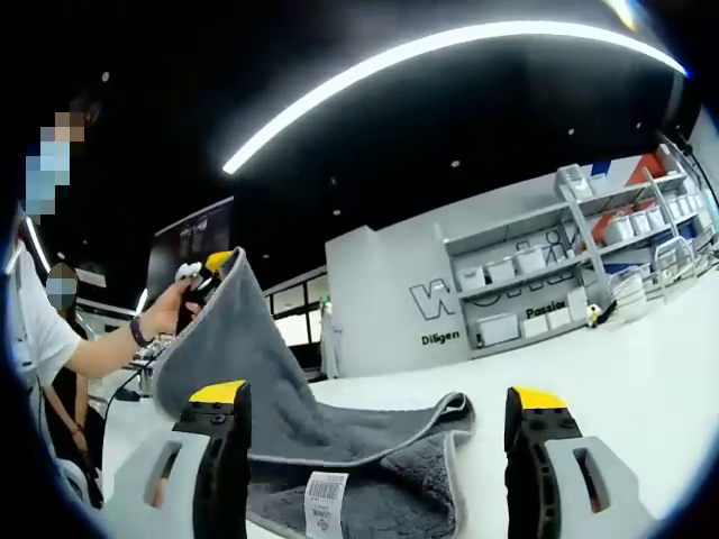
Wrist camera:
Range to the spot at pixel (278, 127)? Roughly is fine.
1.4m.
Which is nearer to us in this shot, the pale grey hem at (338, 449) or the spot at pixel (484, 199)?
The pale grey hem at (338, 449).
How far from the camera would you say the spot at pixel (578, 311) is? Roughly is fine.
1.7m.
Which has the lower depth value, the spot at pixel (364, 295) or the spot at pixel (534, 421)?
The spot at pixel (534, 421).
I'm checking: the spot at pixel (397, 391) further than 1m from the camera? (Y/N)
N.
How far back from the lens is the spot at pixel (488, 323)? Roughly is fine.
2.1m.
